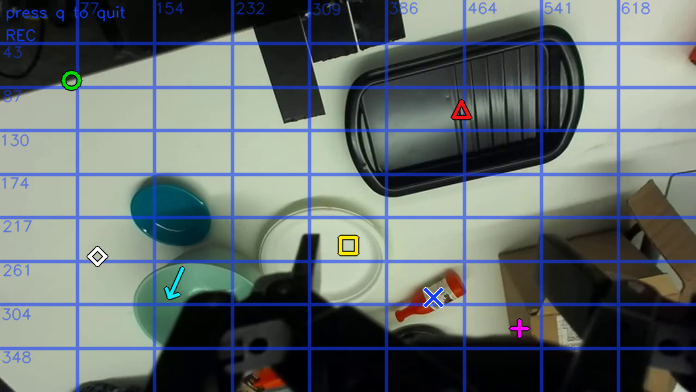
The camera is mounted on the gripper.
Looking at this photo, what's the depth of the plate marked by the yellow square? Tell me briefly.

Looks like 54.5 cm.

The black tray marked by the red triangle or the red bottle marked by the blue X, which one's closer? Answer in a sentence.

Pretty sure it's the black tray.

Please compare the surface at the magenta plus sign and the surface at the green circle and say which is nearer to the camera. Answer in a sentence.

That would be the surface at the green circle.

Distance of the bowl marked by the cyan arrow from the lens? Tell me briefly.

Roughly 53.2 cm.

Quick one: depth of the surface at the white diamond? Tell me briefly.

Somewhere near 55.1 cm.

